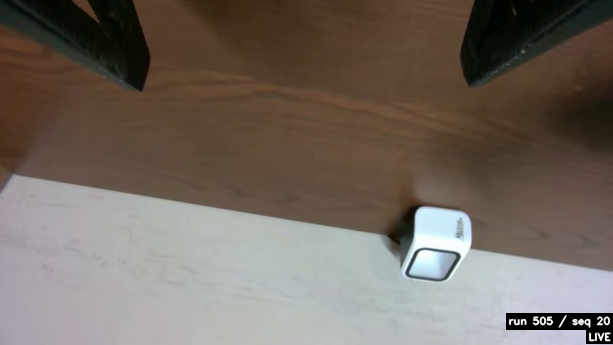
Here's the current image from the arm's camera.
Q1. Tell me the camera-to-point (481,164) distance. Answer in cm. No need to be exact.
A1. about 38 centimetres

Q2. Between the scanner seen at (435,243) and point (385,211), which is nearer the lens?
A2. the scanner seen at (435,243)

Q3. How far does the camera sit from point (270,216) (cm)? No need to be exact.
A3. about 60 centimetres

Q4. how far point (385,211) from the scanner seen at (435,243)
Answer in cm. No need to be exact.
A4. about 10 centimetres

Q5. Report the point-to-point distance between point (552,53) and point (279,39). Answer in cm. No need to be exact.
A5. about 22 centimetres

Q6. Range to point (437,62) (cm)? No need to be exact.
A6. about 27 centimetres

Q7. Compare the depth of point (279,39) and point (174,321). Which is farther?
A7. point (174,321)

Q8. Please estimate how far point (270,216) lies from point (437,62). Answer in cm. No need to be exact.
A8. about 42 centimetres

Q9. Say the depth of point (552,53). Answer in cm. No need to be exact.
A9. about 25 centimetres

